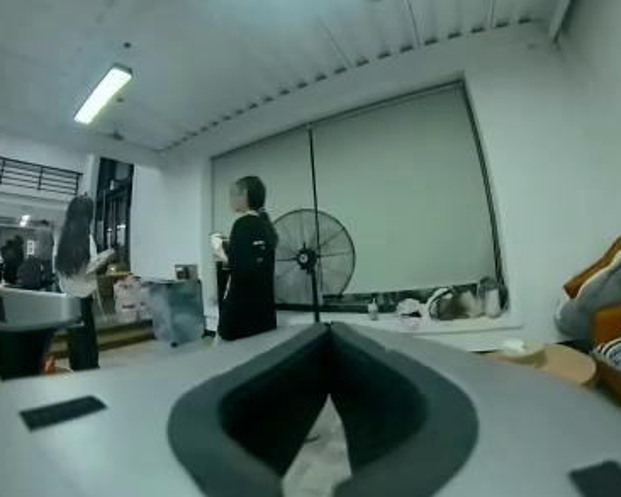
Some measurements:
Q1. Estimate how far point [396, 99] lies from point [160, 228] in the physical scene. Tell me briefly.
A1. Around 3.93 m.

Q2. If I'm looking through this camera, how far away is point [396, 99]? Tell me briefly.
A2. About 2.20 m from the camera.

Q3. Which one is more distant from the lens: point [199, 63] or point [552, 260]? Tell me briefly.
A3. Point [199, 63] is farther.

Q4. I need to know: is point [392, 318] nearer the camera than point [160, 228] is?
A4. Yes.

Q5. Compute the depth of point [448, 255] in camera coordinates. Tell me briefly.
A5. Somewhere near 2.12 m.

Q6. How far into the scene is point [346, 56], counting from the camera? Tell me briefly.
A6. About 1.98 m from the camera.

